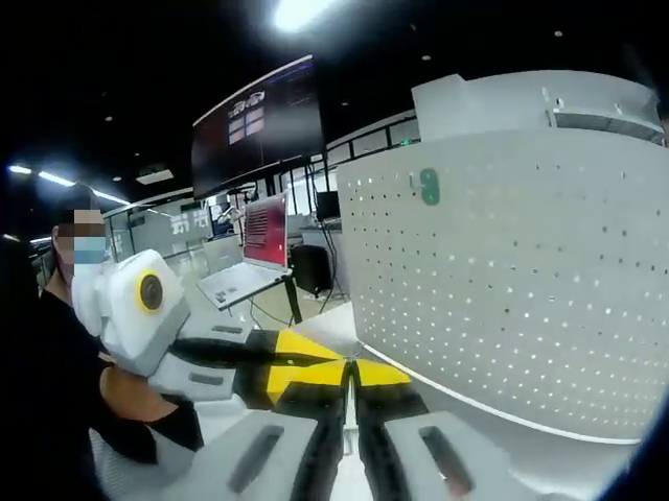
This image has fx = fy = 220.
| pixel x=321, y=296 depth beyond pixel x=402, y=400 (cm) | 255 |
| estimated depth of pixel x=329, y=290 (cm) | 269 |
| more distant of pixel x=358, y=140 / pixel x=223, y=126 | pixel x=358, y=140 |
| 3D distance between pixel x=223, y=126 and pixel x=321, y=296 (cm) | 224 |
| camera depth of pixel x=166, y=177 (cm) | 384 |
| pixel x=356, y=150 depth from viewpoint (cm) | 437 |
